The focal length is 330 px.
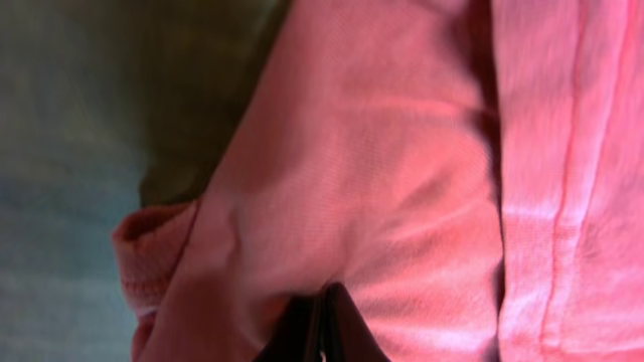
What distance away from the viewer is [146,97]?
2.71 inches

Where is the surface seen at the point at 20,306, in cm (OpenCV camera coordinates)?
(-7.5, 3.1, 8.1)

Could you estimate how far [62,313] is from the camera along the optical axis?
8.4 cm

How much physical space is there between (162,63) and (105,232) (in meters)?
0.043

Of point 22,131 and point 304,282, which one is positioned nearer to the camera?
point 22,131

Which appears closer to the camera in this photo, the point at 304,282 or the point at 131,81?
the point at 131,81

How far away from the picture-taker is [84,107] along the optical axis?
6.6 cm

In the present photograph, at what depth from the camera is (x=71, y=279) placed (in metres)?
0.081

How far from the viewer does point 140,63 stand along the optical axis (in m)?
0.066

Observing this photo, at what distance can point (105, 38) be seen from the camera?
0.062 meters

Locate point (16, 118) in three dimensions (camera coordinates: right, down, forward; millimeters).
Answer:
(-61, -13, 65)

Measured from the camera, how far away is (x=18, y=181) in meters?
0.070

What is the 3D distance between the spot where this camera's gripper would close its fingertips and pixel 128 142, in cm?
6.4

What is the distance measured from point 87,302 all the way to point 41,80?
56 mm

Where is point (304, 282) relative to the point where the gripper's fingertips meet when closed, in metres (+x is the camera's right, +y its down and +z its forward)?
(-0.004, -0.006, -0.006)

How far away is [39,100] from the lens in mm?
64

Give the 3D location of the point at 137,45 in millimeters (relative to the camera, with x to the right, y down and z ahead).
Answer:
(-37, -27, 64)

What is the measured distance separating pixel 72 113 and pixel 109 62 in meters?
0.013

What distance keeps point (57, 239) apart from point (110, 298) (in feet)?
0.067

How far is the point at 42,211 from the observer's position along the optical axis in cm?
7.3

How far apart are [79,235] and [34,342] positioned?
0.035 meters
